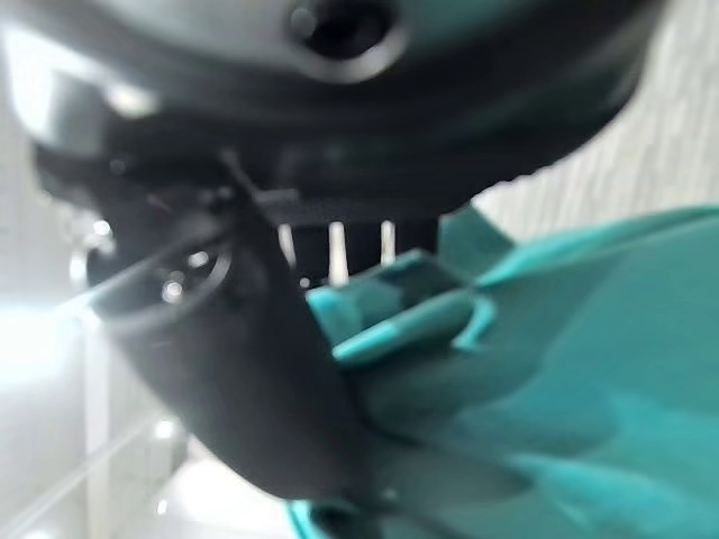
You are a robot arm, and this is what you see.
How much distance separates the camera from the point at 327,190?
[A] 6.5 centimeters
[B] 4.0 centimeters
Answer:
[A] 6.5 centimeters
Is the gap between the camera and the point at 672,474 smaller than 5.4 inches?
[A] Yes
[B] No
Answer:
[A] Yes
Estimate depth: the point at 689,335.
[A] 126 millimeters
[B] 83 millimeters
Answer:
[B] 83 millimeters
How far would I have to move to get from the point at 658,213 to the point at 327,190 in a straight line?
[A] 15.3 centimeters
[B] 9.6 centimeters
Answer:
[B] 9.6 centimeters
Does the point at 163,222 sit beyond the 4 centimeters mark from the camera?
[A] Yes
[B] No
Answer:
[A] Yes
